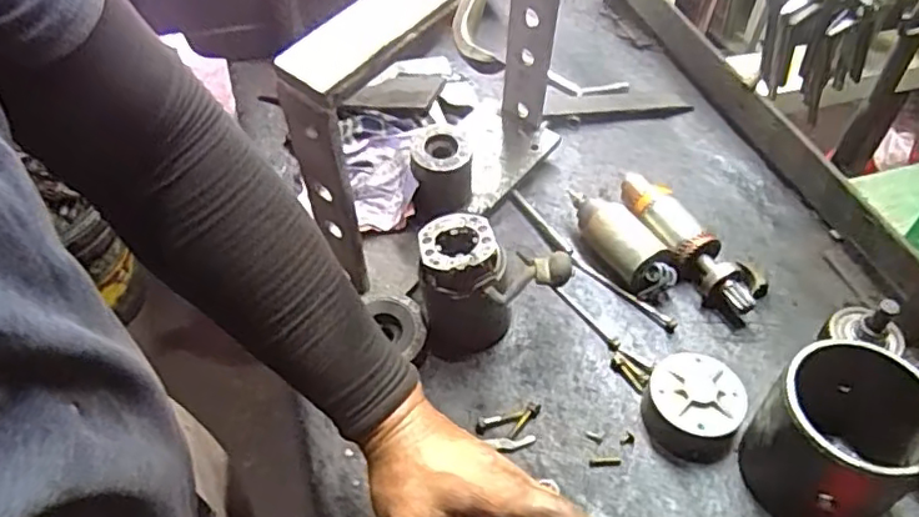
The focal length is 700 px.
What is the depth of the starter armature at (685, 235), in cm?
71.3
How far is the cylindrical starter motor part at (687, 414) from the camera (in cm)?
59.0
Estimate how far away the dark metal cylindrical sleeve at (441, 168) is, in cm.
71.2
